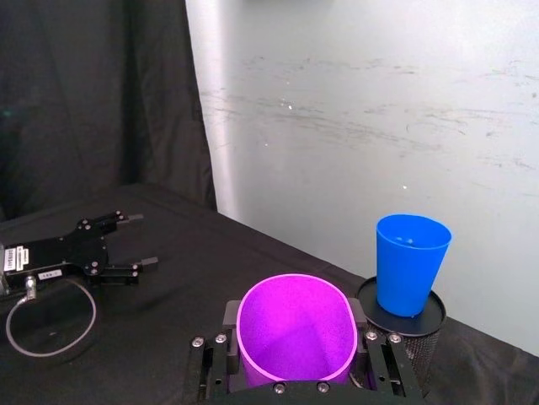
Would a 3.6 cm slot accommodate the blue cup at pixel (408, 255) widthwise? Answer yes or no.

no

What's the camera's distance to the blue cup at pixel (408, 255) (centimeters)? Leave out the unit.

27.3

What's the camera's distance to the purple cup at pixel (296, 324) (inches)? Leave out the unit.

6.6

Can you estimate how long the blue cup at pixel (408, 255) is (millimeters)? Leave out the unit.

95

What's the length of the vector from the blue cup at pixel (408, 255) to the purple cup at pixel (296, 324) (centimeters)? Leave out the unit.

14.7

